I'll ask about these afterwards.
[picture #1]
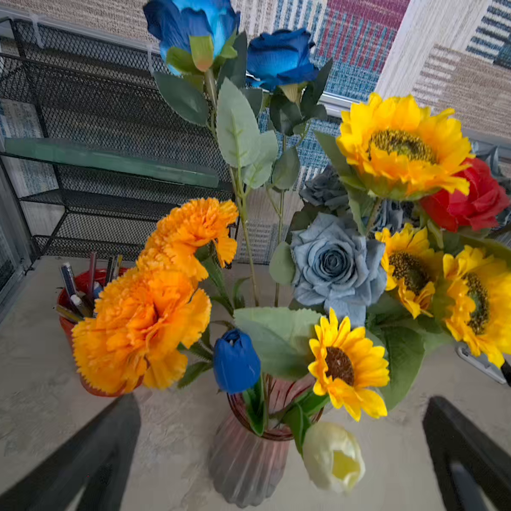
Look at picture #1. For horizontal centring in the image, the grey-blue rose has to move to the left.
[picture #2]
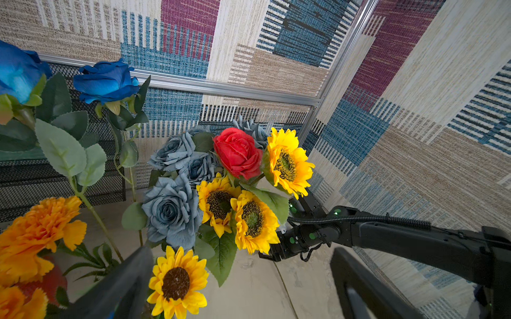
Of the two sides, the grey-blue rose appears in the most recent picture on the left.
